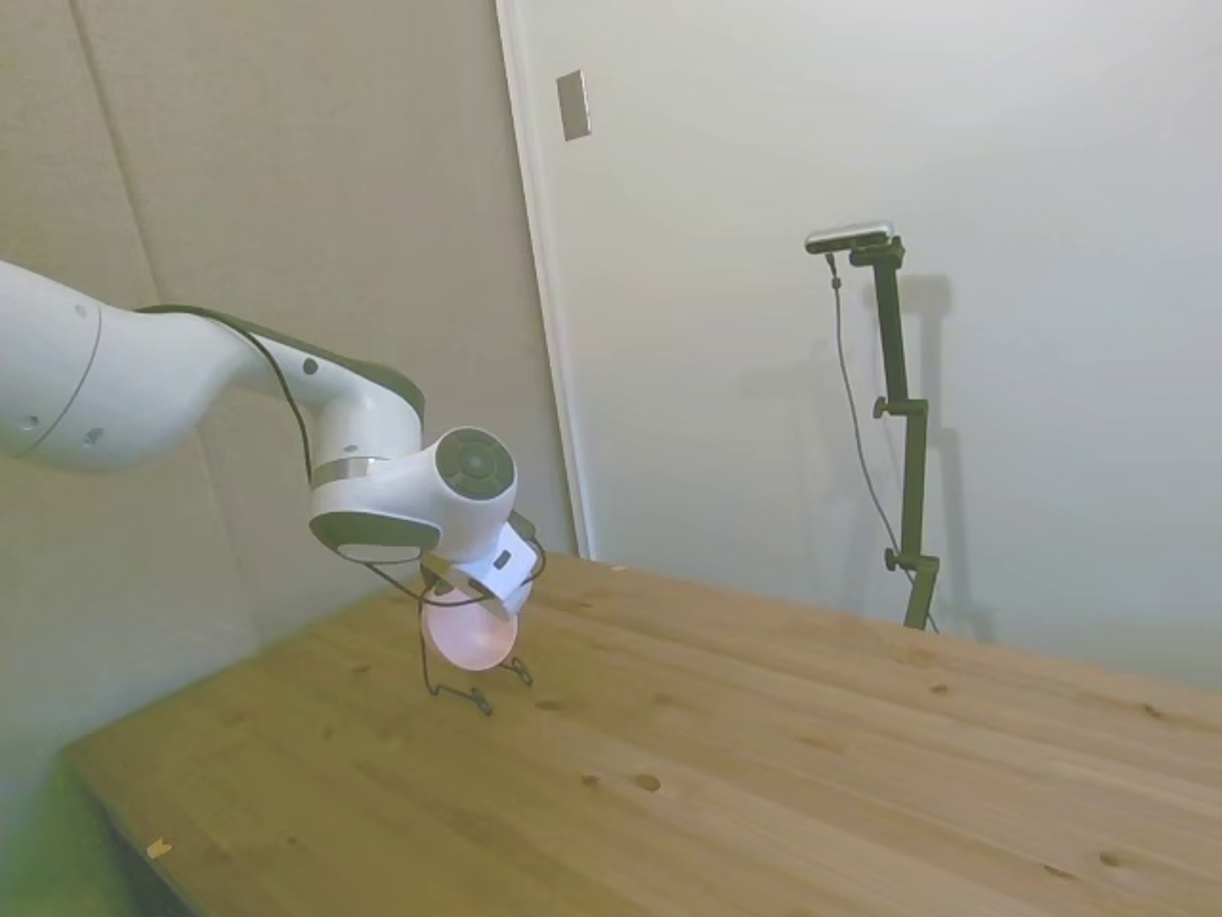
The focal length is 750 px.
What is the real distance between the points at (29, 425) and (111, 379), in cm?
4.8
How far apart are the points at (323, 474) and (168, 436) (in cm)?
15.7
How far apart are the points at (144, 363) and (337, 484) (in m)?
0.19
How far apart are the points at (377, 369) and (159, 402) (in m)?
0.22
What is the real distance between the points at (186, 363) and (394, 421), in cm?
19.5
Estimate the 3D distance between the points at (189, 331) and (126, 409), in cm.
8.5
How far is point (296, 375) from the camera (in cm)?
62.0
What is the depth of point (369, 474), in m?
0.63
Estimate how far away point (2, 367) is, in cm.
40.9
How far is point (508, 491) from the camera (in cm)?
65.0
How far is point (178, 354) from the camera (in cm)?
49.7
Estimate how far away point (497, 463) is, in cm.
64.6
